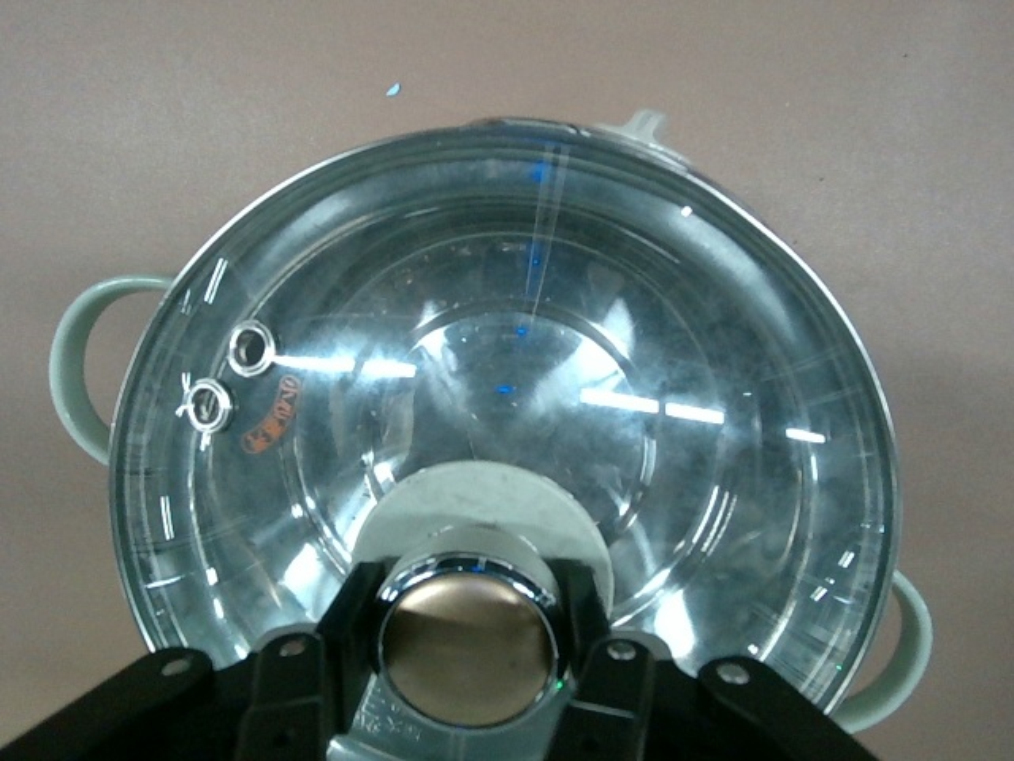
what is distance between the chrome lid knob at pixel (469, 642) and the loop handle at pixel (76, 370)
6.5 inches.
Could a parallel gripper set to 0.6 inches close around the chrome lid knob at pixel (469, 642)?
Nope.
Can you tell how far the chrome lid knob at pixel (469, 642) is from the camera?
5.3 inches.
